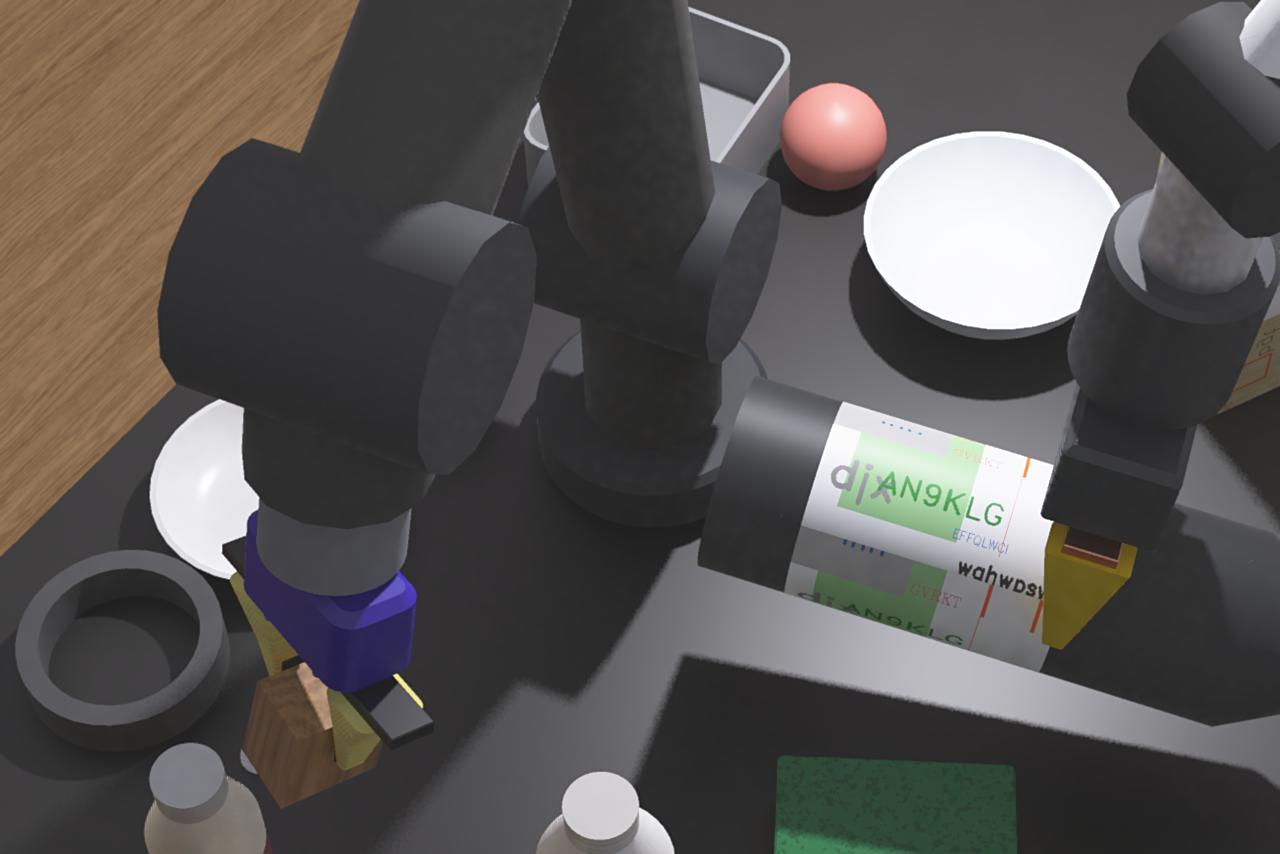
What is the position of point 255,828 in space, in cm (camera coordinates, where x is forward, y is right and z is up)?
(111.5, -15.9, -16.6)

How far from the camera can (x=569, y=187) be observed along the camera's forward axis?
1.150 metres

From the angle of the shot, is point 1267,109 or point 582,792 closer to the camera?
point 1267,109

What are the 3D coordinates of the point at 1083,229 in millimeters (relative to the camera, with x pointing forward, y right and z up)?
(1403, 231, 103)

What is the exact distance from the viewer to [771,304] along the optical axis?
4.606 ft

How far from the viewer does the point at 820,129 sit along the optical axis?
4.619 feet

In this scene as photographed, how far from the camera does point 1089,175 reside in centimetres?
139.7

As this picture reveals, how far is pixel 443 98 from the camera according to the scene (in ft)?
2.903

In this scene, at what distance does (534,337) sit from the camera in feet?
4.576

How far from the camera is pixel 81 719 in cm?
123.6

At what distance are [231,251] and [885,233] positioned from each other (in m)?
0.592

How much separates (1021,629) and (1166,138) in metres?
0.279

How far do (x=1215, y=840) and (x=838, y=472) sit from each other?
0.252m

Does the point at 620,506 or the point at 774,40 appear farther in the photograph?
the point at 774,40

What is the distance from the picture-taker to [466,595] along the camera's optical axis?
4.267 ft

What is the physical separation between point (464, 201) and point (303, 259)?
0.060 meters

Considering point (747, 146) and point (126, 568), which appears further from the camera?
point (747, 146)
